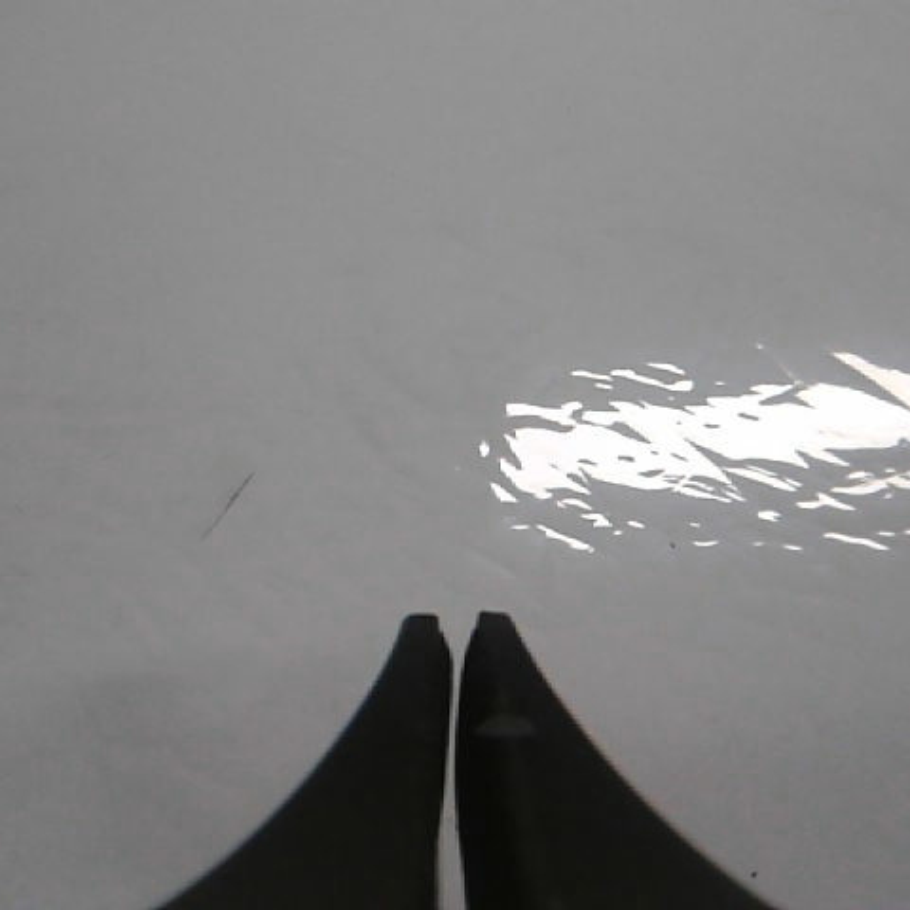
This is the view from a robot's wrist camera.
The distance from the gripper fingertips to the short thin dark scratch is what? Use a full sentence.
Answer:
The Euclidean distance from the gripper fingertips to the short thin dark scratch is 95 millimetres.
